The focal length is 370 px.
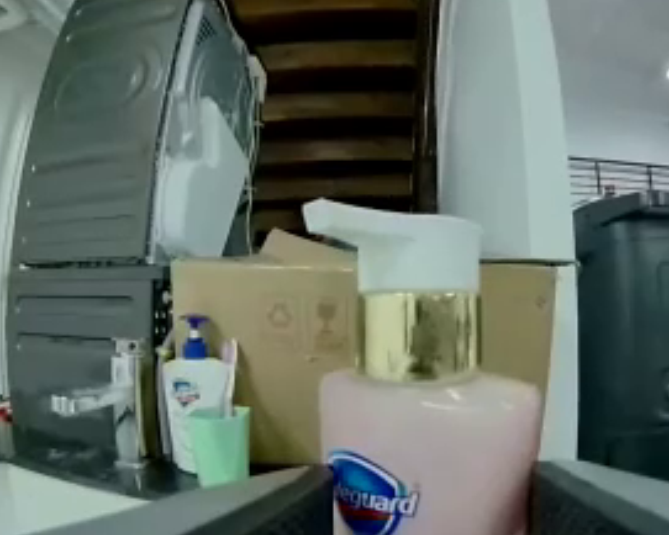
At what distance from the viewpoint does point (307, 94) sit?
1988 mm

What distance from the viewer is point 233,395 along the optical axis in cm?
48.7

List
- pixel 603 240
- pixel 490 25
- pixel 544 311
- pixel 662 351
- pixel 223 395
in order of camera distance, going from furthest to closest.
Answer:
pixel 490 25
pixel 603 240
pixel 662 351
pixel 223 395
pixel 544 311

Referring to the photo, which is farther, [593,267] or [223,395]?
[593,267]

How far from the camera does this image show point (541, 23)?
2.232ft

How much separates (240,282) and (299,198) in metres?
2.013

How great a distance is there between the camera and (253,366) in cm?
47.9

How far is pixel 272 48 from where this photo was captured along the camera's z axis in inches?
70.79

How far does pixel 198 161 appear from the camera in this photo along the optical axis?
962mm

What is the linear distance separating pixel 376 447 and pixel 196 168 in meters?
0.959

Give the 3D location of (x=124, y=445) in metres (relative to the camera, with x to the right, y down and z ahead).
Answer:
(-0.286, 0.226, 0.455)

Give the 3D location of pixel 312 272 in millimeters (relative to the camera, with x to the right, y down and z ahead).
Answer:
(-27, 6, 456)

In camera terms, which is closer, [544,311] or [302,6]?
[544,311]

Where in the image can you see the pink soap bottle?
[428,526]

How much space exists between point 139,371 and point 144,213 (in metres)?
0.475

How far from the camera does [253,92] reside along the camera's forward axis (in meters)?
1.324

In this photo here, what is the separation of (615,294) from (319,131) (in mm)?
1852

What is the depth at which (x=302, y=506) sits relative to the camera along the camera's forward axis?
9.5 centimetres
